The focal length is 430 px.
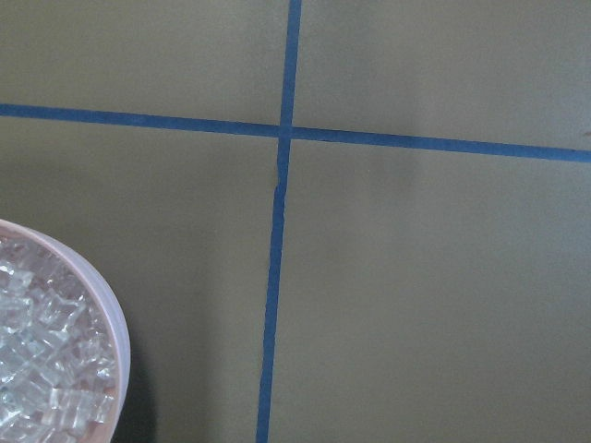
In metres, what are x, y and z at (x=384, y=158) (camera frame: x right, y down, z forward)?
(0.074, -0.052, 0.360)

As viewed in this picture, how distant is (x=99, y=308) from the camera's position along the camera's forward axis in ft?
0.845

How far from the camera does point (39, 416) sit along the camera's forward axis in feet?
0.965

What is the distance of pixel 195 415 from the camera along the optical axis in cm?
35.4

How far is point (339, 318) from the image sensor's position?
359 mm

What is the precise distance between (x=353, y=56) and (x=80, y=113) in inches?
9.05

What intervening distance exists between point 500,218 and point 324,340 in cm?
18.2

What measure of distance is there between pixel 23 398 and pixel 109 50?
0.271m

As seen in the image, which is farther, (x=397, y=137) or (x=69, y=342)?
(x=397, y=137)

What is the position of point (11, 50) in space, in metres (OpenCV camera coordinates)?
(-0.233, -0.139, 0.347)

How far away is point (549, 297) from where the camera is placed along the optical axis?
366mm

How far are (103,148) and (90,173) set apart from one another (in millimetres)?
24

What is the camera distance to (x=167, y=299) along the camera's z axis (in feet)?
1.159

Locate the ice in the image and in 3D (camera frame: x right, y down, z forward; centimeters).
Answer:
[37,370], at (-17.8, 10.4, 29.3)

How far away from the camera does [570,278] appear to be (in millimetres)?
366

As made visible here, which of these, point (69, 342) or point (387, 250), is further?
point (387, 250)

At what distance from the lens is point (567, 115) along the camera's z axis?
36.5 cm
